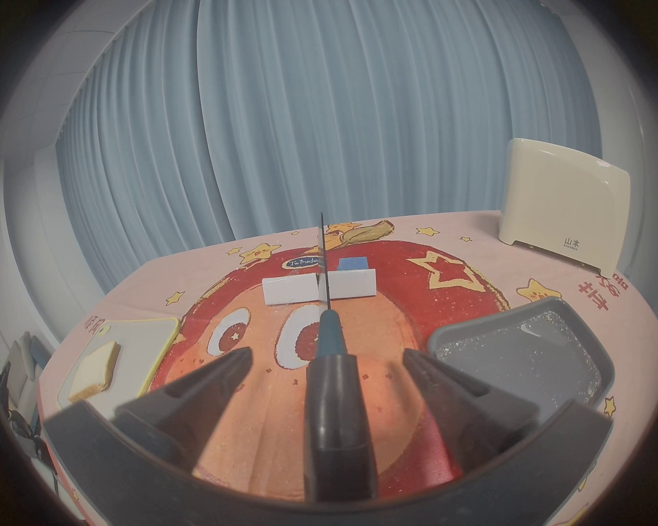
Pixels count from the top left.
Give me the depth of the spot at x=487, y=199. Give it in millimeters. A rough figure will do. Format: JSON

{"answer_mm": 756}

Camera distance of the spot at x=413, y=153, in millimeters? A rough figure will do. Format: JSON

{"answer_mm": 693}

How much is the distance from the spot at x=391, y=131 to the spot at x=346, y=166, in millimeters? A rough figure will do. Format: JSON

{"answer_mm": 263}

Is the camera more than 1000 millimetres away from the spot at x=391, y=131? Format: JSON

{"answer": false}

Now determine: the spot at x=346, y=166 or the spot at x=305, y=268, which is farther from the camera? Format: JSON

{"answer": "spot at x=346, y=166"}

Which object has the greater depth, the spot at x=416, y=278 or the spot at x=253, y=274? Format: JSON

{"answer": "spot at x=253, y=274"}

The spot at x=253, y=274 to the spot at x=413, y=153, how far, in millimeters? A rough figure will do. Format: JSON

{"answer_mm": 851}

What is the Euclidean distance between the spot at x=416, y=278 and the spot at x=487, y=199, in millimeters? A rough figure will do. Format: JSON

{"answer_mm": 1050}

